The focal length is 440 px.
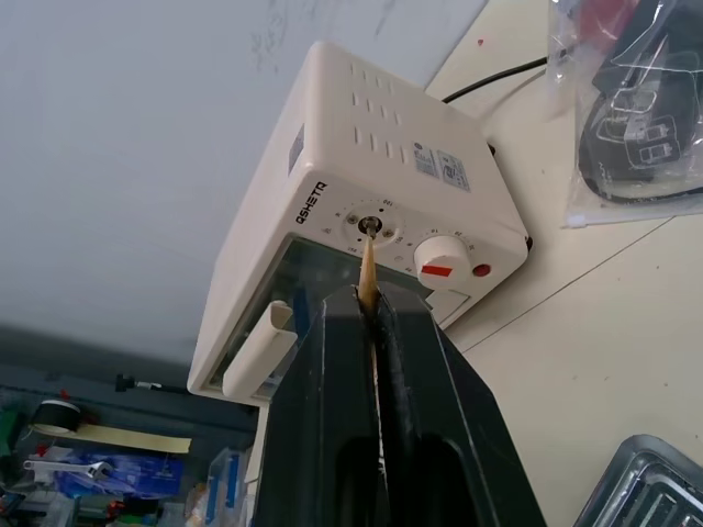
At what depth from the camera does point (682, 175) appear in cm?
22.8

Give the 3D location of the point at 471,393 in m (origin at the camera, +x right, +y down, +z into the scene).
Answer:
(0.019, 0.019, 0.063)

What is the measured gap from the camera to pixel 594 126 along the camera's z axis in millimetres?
269

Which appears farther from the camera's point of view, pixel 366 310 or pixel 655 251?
pixel 655 251

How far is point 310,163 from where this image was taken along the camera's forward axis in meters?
0.24

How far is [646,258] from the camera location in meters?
0.25

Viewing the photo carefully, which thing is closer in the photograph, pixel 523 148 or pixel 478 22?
pixel 523 148

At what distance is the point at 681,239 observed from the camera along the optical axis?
23.1 centimetres

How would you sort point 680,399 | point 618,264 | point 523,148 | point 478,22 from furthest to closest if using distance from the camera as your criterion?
point 478,22
point 523,148
point 618,264
point 680,399

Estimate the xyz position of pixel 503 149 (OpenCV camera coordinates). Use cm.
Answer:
(14.4, -10.2, 39.0)

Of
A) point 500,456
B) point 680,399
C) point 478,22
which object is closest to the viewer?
point 500,456

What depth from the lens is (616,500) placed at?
0.675 feet

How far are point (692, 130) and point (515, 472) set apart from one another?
0.25m

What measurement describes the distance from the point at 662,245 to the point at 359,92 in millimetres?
216

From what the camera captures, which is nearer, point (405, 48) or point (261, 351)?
point (261, 351)

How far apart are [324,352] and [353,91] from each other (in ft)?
0.93

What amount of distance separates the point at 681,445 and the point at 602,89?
202mm

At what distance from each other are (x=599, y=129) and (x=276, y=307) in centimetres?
24.3

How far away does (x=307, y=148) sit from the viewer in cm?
25.4

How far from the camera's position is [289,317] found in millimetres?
318

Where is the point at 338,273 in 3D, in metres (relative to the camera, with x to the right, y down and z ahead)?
(-0.004, 0.008, 0.312)

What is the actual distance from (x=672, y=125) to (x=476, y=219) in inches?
4.40

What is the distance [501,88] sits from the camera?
0.42 m
